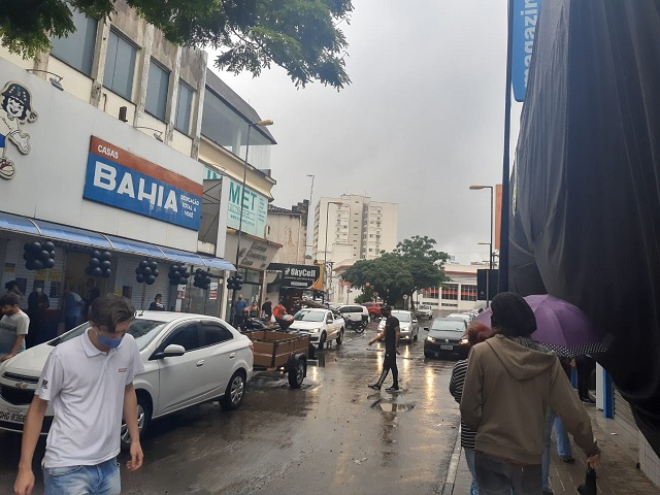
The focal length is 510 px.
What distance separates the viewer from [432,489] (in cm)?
554

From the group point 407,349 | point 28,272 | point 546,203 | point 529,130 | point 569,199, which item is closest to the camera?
point 569,199

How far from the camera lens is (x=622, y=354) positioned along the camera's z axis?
247 centimetres

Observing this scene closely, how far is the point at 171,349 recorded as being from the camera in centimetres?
684

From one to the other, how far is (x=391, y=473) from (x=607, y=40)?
5.24 metres

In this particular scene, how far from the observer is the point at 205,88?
22.2 m

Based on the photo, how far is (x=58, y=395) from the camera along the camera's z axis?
2850 millimetres

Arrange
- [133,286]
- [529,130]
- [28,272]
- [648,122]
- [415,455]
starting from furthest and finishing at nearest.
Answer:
[133,286]
[28,272]
[415,455]
[529,130]
[648,122]

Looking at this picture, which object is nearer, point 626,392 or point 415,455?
point 626,392

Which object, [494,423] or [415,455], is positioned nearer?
[494,423]

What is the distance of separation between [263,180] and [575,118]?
27.0 m

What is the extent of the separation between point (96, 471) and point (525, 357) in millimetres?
2514

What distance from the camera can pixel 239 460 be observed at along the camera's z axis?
620 centimetres

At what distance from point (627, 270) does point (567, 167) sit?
1.92ft

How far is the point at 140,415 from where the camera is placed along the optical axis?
6418 millimetres

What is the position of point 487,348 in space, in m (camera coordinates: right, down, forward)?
(0.93, 0.59, 2.98)

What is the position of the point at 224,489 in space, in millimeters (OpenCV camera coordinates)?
(-1101, 2519, 5266)

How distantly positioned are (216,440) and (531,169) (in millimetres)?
5366

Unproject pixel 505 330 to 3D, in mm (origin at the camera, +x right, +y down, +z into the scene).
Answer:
(1055, 498, 3031)

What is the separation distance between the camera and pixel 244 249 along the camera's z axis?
25688 mm

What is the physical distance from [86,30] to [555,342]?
15.1m

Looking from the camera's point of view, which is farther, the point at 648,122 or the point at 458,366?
the point at 458,366

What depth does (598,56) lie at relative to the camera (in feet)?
7.65
